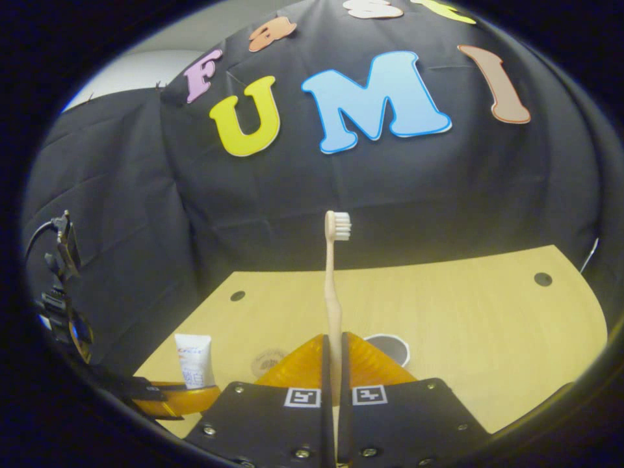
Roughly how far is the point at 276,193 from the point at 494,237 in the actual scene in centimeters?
68.7
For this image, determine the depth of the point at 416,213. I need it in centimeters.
49.6
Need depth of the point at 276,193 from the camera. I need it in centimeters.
67.1
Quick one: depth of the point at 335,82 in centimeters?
44.0
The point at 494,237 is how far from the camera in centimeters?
41.1
